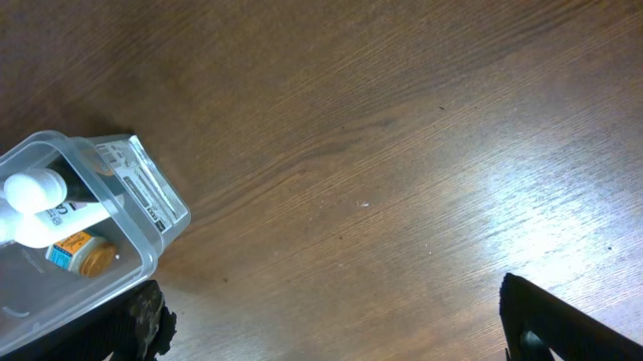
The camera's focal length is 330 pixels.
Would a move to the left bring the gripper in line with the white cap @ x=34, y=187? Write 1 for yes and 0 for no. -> 1
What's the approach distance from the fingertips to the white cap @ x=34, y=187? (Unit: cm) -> 12.7 cm
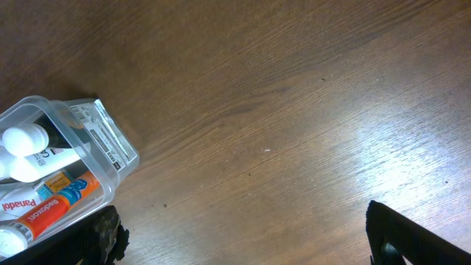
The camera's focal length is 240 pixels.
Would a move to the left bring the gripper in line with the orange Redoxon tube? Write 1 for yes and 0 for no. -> 1
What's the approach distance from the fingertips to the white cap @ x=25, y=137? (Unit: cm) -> 12.7 cm
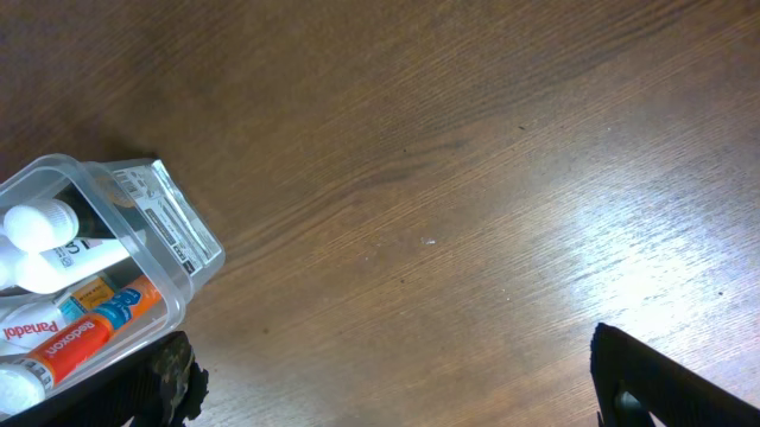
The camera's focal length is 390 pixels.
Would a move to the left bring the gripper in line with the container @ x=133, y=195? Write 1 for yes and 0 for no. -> 1
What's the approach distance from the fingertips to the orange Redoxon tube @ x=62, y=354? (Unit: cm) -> 11.9 cm
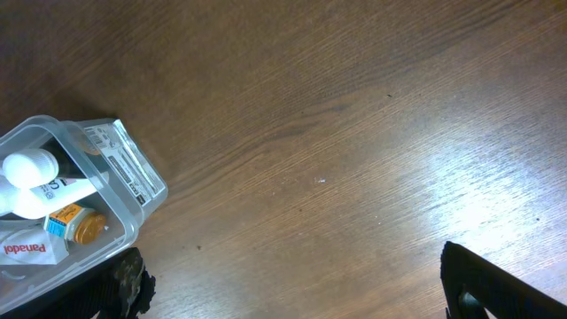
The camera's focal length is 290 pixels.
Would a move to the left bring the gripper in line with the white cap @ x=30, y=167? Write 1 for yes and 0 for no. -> 1
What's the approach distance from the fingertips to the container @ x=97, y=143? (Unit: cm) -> 17.4 cm
